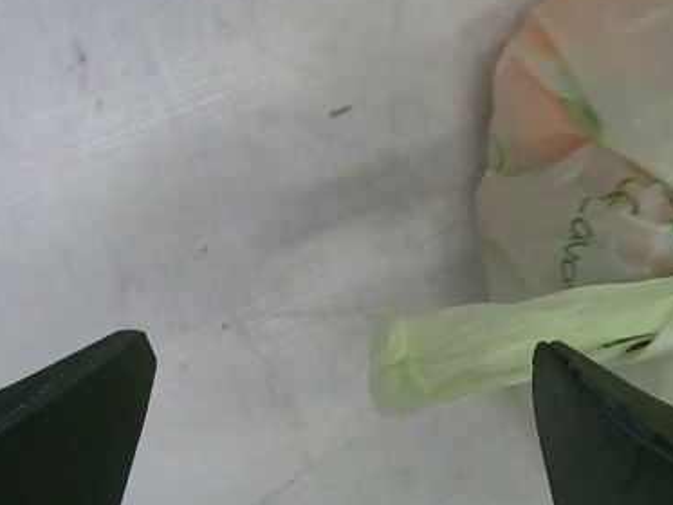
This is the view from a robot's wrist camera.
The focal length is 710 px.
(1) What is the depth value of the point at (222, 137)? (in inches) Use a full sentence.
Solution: Relative to the camera, the point at (222, 137) sits at a depth of 13.9 inches.
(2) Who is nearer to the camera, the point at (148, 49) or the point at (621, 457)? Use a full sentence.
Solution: Out of the point at (148, 49) and the point at (621, 457), closest to the camera is the point at (621, 457).
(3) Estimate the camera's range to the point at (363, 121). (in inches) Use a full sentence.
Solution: From where the picture was taken, the point at (363, 121) is about 14.4 inches away.
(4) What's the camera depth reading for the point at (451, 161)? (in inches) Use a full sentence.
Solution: The camera's distance to the point at (451, 161) comes out to 14.8 inches.
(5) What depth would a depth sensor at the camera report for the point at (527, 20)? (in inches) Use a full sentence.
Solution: The depth of the point at (527, 20) is 13.3 inches.
